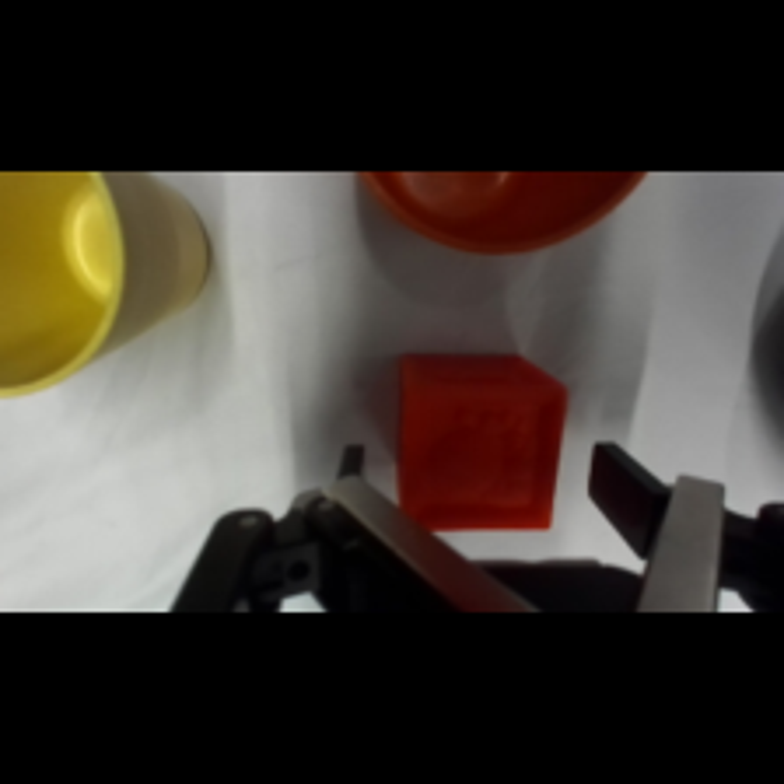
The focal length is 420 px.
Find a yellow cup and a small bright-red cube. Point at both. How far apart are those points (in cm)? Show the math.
Yellow cup: at (92, 264), depth ≈ 17.4 cm
Small bright-red cube: at (481, 439), depth ≈ 15.1 cm
Offset across the image ≈ 17.0 cm
Depth offset = 17.4 − 15.1 = 2.3 cm
Straight-line distance = √(offset across the image² + depth offset²) = √(17.0² + 2.3²) = 17.2 cm
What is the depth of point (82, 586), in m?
0.22
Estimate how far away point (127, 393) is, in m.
0.19
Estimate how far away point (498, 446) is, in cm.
15.1
